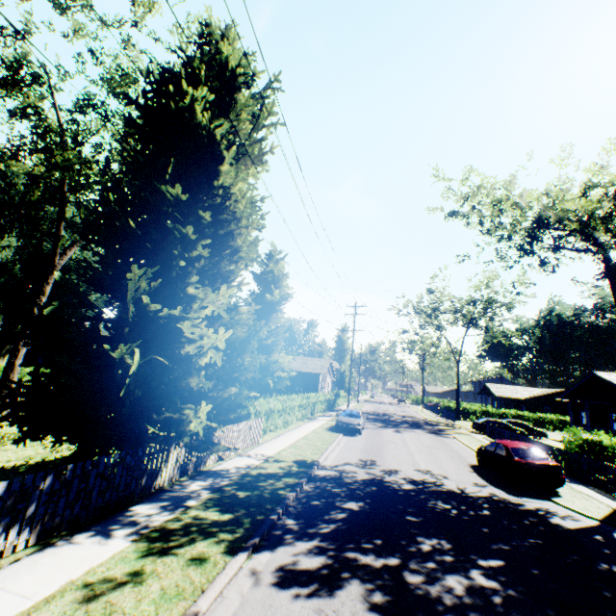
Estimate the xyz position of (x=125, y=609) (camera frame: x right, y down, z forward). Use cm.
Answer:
(-252, 417, 426)

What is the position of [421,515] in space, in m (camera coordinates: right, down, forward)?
(3.28, 6.01, 8.93)

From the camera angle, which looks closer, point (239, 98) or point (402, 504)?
point (402, 504)

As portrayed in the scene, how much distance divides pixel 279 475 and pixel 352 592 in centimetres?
583

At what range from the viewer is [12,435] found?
12.4 m

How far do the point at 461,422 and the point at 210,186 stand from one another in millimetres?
47436

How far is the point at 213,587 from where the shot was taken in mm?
4879

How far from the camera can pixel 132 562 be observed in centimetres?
527

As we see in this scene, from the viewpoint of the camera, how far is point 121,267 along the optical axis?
8.68 metres

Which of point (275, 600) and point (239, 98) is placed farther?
point (239, 98)

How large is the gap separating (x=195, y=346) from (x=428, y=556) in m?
7.25

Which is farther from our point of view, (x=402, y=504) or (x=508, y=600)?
(x=402, y=504)

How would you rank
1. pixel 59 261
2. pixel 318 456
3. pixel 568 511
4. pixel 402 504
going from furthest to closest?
pixel 59 261
pixel 318 456
pixel 568 511
pixel 402 504

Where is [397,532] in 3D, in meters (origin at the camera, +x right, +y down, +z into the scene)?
(2.25, 5.61, 7.69)

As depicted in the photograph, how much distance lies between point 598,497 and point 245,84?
2123cm

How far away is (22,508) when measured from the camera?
5.33 meters

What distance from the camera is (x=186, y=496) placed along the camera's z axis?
27.0 feet

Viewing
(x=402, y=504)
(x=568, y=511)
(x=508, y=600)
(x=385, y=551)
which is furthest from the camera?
(x=568, y=511)

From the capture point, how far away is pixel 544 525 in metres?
9.20

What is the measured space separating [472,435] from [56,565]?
31739 mm

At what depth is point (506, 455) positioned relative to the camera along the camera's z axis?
13727mm

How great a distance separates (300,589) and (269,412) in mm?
12879

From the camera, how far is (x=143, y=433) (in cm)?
894
